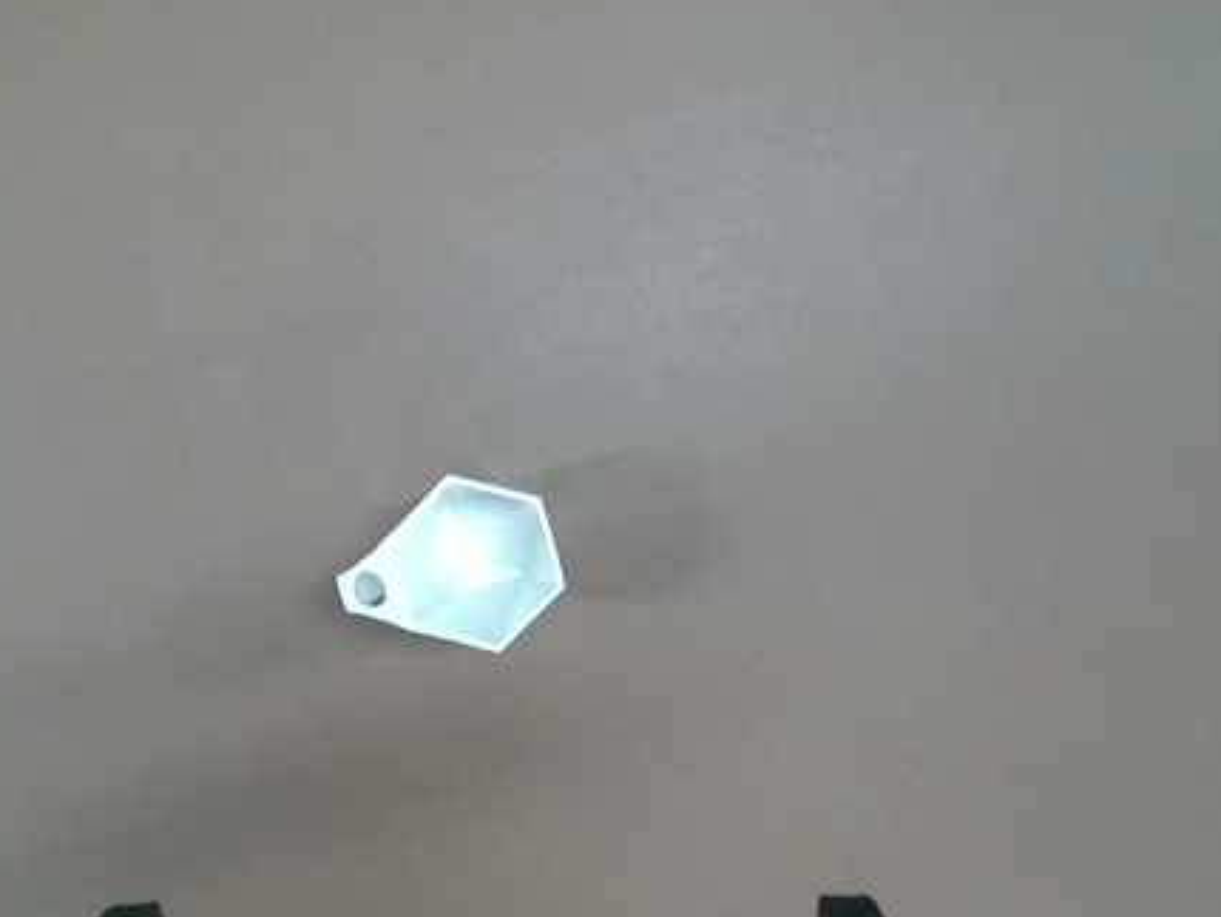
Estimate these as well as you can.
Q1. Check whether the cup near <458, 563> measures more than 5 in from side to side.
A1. no

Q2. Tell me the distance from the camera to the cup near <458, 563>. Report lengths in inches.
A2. 23.4 in

